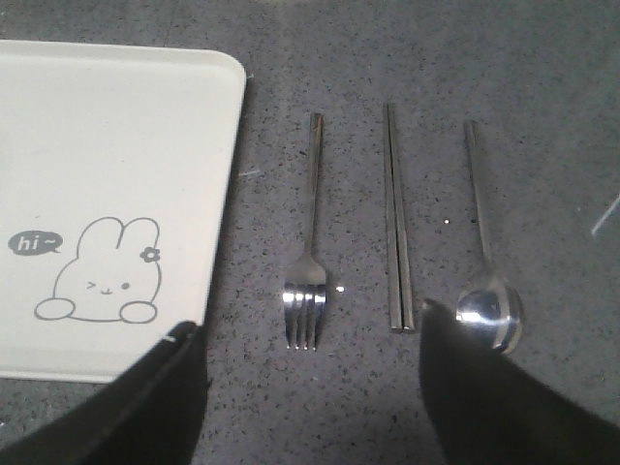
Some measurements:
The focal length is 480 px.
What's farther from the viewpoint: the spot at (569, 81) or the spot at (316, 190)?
the spot at (569, 81)
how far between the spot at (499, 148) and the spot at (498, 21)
16.6 cm
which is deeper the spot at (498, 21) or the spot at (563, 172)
the spot at (498, 21)
